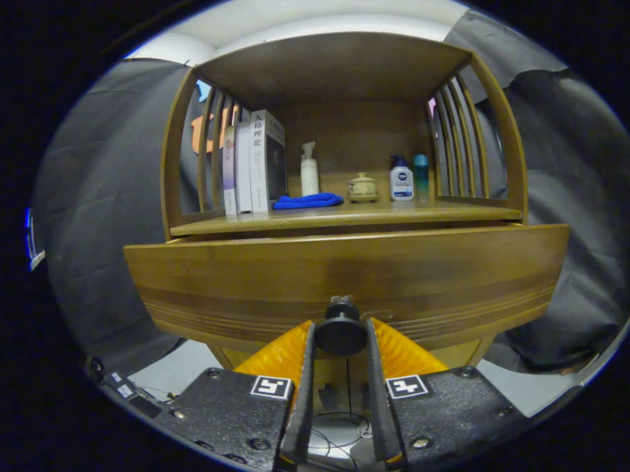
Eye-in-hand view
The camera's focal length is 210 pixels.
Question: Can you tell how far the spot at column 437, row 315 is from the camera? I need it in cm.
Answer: 15.8 centimetres from the camera.

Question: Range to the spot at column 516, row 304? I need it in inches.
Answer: Somewhere near 5.7 inches.

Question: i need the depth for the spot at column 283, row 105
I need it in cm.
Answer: 51.7 centimetres.

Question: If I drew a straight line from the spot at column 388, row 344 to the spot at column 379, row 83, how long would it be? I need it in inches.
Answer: Best guess: 23.4 inches.

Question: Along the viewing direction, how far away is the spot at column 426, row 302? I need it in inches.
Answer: Somewhere near 6.2 inches.

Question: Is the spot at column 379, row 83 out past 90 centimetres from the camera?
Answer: No

